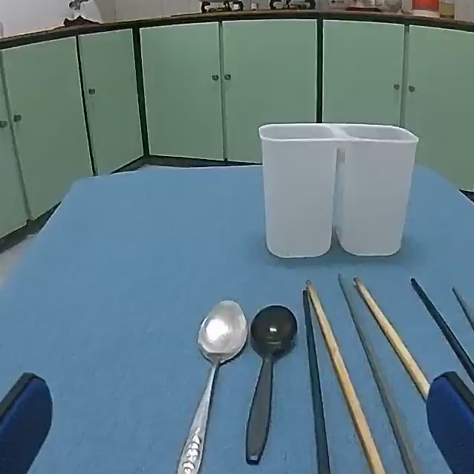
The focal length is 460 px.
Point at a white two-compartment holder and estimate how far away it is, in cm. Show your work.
Position in the image: (338, 190)
Edge pixels: (263, 191), (411, 189)
Size in pixels = √((411 − 263)² + (191 − 189)²) = 148 px
Physical size ≈ 14.5 cm
Depth = focal length × physical size ÷ size in pixels = 460 × 14.5 ÷ 148 = 45.1 cm
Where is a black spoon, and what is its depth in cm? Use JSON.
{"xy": [265, 376], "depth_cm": 30.0}
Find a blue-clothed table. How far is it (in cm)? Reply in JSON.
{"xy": [126, 302], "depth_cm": 39.5}
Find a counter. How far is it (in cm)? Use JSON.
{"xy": [163, 23], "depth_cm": 200.0}
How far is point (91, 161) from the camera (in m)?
1.99
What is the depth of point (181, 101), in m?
2.17
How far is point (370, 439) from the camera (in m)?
0.25
